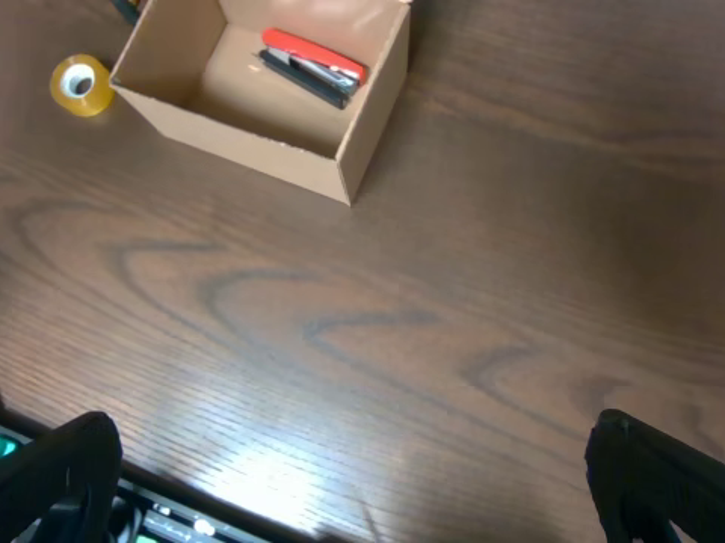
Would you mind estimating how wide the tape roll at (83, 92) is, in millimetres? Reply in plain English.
The width of the tape roll at (83, 92) is 59 millimetres.
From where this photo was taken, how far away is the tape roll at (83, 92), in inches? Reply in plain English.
The tape roll at (83, 92) is at a depth of 18.7 inches.
